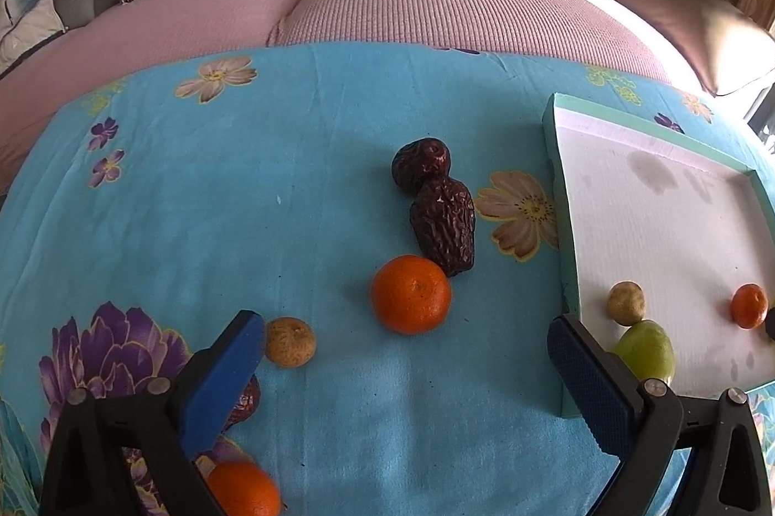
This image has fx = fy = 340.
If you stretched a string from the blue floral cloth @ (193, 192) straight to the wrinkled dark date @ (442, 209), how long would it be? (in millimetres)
171

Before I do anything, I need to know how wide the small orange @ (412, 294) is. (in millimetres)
38

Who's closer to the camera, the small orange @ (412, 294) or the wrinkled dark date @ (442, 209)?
small orange

